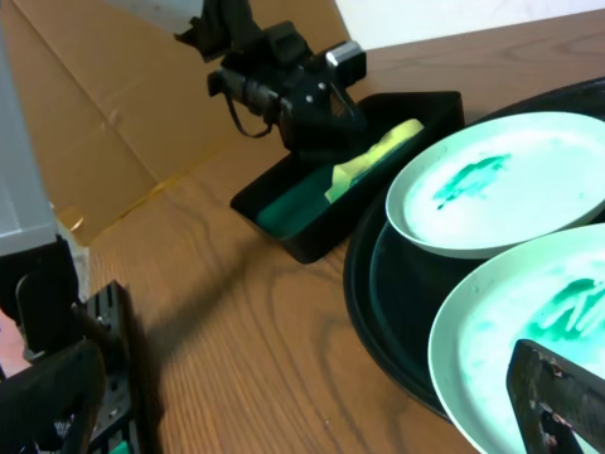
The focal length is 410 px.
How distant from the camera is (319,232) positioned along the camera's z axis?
395mm

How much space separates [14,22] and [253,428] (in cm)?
80.5

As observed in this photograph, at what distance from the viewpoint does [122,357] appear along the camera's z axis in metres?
0.380

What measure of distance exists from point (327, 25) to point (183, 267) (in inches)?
28.48

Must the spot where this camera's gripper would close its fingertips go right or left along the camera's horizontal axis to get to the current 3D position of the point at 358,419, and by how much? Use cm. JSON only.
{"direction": "right", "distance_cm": 3.6}

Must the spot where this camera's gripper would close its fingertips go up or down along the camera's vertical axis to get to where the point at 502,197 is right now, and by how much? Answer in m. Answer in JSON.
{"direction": "up", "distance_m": 0.059}

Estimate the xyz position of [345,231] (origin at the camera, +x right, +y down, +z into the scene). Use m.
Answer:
(0.043, 0.004, 0.409)

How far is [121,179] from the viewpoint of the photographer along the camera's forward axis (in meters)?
0.837

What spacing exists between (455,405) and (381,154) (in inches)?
11.57

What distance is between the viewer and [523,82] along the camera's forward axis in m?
0.488

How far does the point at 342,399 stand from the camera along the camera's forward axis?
27.1 centimetres

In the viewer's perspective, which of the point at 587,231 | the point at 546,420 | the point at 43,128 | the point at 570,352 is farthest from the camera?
the point at 43,128

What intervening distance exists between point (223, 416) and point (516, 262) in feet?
0.769

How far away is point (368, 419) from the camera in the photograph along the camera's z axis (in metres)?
0.251

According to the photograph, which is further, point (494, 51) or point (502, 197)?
point (494, 51)

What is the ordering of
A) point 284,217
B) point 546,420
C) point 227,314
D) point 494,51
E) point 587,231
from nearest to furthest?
point 546,420 → point 587,231 → point 227,314 → point 284,217 → point 494,51

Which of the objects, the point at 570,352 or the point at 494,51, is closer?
the point at 570,352

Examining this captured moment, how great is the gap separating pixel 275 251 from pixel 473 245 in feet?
0.705

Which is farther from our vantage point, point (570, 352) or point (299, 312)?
point (299, 312)

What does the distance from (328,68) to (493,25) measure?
42.1cm

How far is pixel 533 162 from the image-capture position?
1.166 feet

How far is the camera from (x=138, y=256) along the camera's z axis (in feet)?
2.101

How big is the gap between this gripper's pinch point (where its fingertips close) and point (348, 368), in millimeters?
206

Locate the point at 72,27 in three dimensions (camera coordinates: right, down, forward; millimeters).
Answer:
(-424, -369, 743)

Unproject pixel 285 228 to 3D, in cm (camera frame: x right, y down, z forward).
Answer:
(-2.0, 0.2, 48.1)

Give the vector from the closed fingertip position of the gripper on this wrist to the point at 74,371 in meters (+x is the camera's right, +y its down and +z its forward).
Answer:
(-0.046, -0.005, -0.011)

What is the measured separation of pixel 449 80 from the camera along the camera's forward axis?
1.983ft
